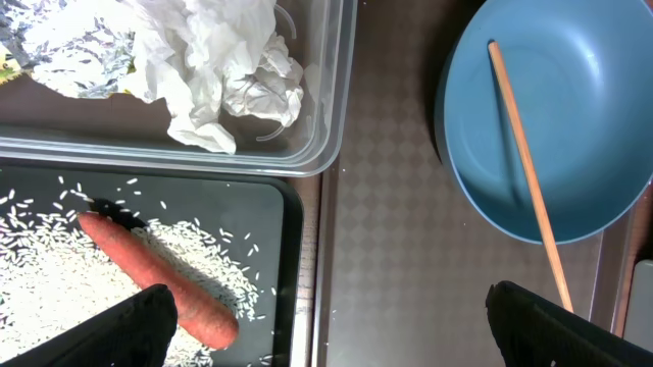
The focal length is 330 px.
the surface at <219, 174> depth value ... 24.1cm
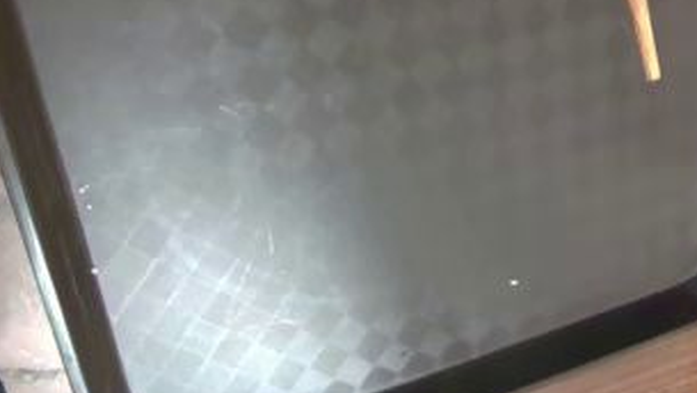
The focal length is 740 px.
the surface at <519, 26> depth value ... 26.5cm
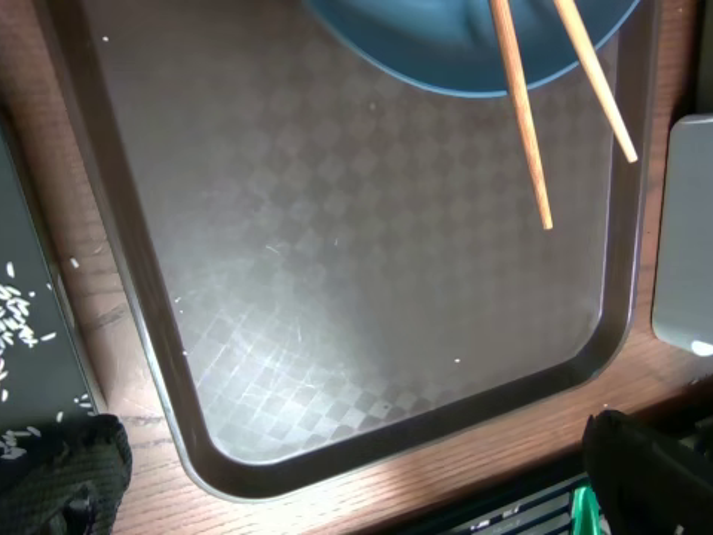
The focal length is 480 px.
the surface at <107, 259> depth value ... 21.9cm
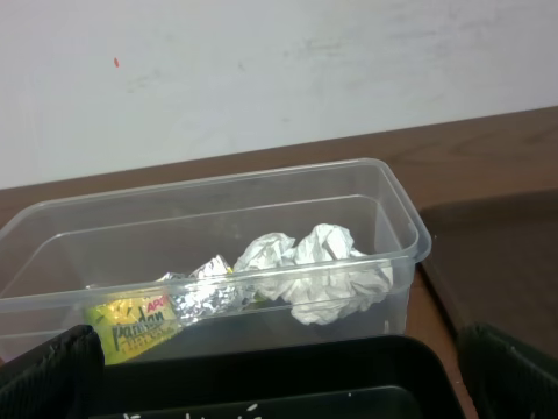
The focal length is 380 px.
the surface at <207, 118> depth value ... 58.6cm
